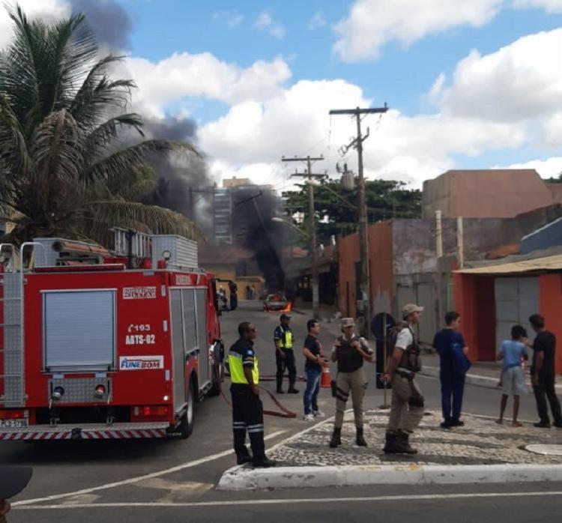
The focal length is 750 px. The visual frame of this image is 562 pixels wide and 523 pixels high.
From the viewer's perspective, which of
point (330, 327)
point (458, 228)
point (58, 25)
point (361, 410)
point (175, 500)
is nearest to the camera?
point (175, 500)

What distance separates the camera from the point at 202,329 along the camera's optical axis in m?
12.1

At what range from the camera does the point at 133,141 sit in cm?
1788

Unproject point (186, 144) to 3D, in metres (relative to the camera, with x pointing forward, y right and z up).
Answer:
(17.83, -2.26, 2.78)

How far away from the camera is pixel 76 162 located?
615 inches

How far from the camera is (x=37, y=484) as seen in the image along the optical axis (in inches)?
314

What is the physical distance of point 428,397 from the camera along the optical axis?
1429 cm

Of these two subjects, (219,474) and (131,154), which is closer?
(219,474)

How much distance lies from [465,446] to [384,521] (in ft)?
9.47

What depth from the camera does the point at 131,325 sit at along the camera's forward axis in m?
8.94

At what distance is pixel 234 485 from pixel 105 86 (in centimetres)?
1189

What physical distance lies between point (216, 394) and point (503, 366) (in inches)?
240

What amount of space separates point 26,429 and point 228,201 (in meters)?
42.3

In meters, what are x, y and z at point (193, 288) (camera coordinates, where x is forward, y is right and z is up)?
(11.27, -1.31, -0.41)

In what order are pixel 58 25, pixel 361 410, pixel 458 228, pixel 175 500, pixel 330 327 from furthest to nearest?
pixel 330 327
pixel 458 228
pixel 58 25
pixel 361 410
pixel 175 500

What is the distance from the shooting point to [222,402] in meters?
14.2

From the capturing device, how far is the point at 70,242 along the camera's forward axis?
403 inches

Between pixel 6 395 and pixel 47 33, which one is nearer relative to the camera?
pixel 6 395

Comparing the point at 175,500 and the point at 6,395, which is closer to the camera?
the point at 175,500

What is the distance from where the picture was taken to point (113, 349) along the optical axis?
8.94 meters

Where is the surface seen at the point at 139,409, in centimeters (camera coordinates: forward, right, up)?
(895, -170, -177)

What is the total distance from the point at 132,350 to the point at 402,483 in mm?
3503

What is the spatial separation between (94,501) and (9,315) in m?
2.76
